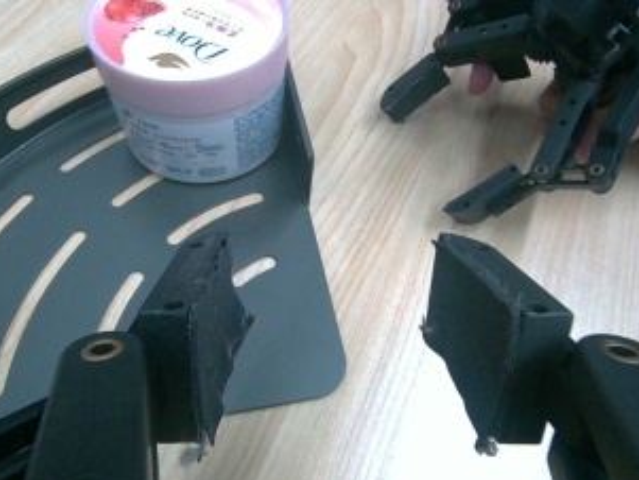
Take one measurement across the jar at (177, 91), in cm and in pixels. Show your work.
Physical size ≈ 8.3 cm
Edge pixels: (107, 91), (283, 91)
Apparent size = 283 − 107 = 176 px
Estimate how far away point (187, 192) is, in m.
0.251
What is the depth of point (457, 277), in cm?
9.4
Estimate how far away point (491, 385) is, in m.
0.081
